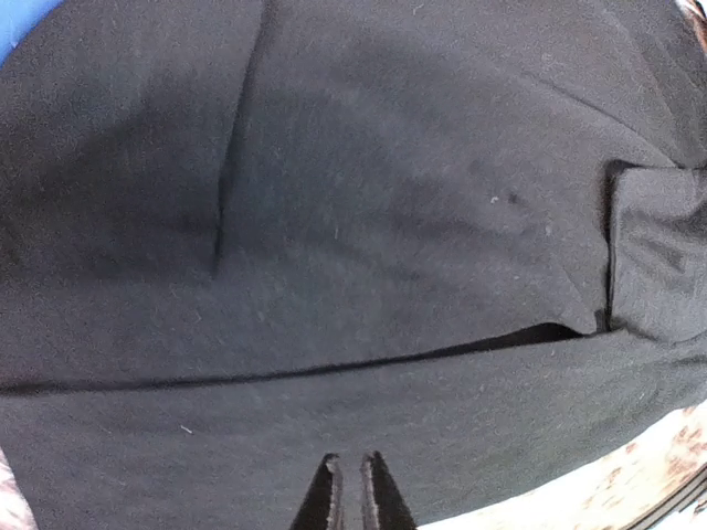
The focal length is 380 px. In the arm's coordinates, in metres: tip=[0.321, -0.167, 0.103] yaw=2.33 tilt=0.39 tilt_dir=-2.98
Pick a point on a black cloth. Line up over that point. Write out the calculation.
Black cloth: pixel (387, 220)
Spot straight below the gripper: (307, 357)
Gap right in the image: about 0.042 m
Gap up in the image: about 0.068 m
Image right, in the arm's axes = (cos(yaw), sin(yaw)) = (cos(2.33), sin(2.33)) = (-0.688, 0.725)
Image up, in the arm's axes = (-sin(yaw), cos(yaw)) = (-0.725, -0.688)
Move = gap right * image right + gap up * image up = 0.042 * (-0.688, 0.725) + 0.068 * (-0.725, -0.688) = (-0.078, -0.016) m
Goal = tip + move = (0.321, -0.167) + (-0.078, -0.016) = (0.243, -0.183) m
Length of the move = sqrt((-0.078)^2 + (-0.016)^2) = 0.080 m
Lined up before the move (within 0.02 m)? 0.080 >= 0.02, so no
